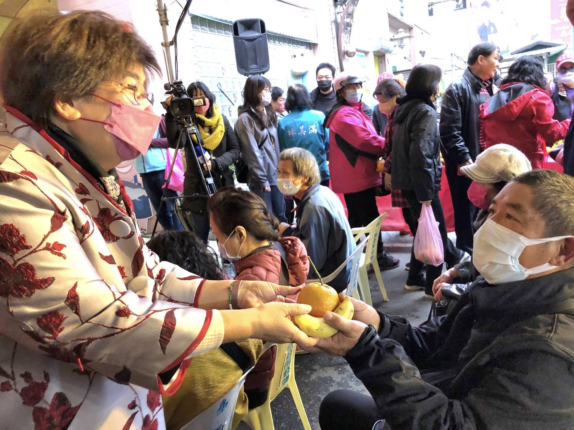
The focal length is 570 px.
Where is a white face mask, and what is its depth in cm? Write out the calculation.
Pixel: (505, 254)
Endpoints: (473, 248), (555, 266)
Size in pixels = √((555 − 473)² + (266 − 248)²) = 84 px
True size ≈ 15.3 cm
Depth = focal length × true size ÷ size in pixels = 570 × 15.3 ÷ 84 = 103.8 cm
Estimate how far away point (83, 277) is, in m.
0.811
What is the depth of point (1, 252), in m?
0.787
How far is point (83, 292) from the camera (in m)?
0.805
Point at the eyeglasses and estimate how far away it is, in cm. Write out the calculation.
Pixel: (132, 92)
Endpoints: (104, 84), (152, 100)
Size in pixels = √((152 − 104)² + (100 − 84)²) = 51 px
True size ≈ 8.1 cm
Depth = focal length × true size ÷ size in pixels = 570 × 8.1 ÷ 51 = 90.5 cm
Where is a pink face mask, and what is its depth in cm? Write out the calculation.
Pixel: (130, 127)
Endpoints: (93, 93), (147, 151)
Size in pixels = √((147 − 93)² + (151 − 93)²) = 79 px
True size ≈ 12.7 cm
Depth = focal length × true size ÷ size in pixels = 570 × 12.7 ÷ 79 = 91.6 cm
